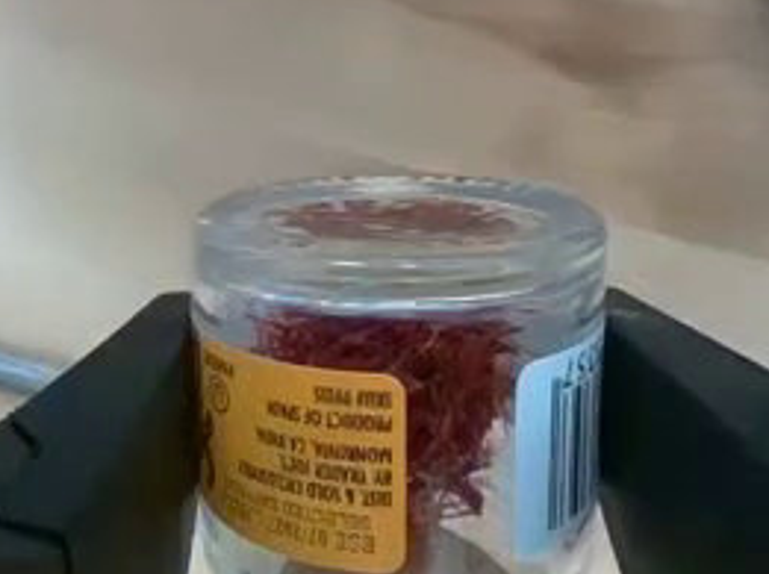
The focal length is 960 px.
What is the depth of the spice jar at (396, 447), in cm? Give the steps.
Physical size ≈ 3.6 cm
Opposite edges: (201, 447), (593, 447)
Apparent size = 593 − 201 = 392 px
Distance = focal length × physical size ÷ apparent size = 960 × 3.6 ÷ 392 = 8.8 cm
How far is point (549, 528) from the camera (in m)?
0.084
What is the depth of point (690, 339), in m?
0.090
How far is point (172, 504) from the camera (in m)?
0.084
